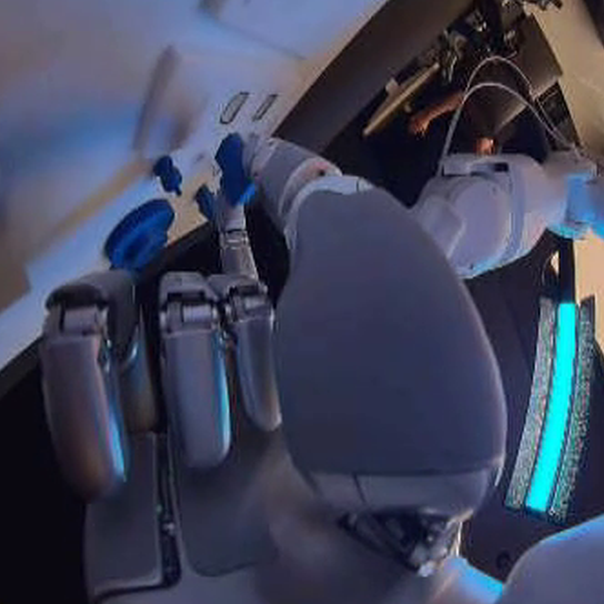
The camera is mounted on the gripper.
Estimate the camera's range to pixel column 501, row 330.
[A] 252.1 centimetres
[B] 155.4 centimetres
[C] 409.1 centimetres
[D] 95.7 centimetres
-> B
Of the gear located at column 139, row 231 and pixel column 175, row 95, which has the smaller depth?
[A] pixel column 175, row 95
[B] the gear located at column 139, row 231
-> A
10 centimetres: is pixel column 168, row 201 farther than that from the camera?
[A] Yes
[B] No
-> A
